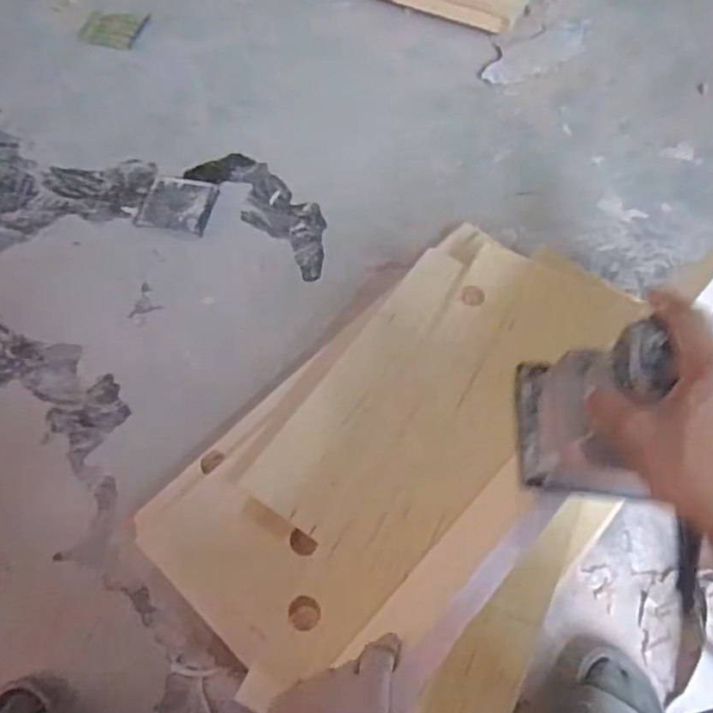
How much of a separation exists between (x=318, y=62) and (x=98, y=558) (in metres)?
0.990

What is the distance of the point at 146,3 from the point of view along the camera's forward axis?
137.9cm

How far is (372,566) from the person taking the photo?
702mm

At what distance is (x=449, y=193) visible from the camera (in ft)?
3.747

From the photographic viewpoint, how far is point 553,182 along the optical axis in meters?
1.173

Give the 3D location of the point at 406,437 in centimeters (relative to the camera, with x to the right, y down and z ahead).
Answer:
(5.9, 9.7, 77.0)

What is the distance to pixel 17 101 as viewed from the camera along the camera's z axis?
1212mm

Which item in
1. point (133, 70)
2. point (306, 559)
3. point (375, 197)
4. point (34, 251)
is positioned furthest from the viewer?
point (133, 70)

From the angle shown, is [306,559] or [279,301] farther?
[279,301]

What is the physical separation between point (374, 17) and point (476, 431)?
957 mm

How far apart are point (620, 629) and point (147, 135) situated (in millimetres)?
1090

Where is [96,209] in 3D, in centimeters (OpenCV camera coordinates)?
(-44.2, -24.8, 108.5)

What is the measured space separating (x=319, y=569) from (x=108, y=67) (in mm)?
1085

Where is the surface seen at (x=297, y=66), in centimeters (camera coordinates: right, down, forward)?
(-11.6, -56.7, 126.7)

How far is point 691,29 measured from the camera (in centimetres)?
139.3

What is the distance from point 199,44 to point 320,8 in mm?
261

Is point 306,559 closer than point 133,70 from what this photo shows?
Yes

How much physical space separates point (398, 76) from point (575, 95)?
1.151ft

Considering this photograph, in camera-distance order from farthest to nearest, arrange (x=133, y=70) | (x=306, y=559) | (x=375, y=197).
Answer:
(x=133, y=70) → (x=375, y=197) → (x=306, y=559)

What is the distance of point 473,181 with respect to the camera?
3.804 ft

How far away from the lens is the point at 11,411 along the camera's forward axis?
881 millimetres

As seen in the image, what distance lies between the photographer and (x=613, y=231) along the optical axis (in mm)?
1112

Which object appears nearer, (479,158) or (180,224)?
(180,224)
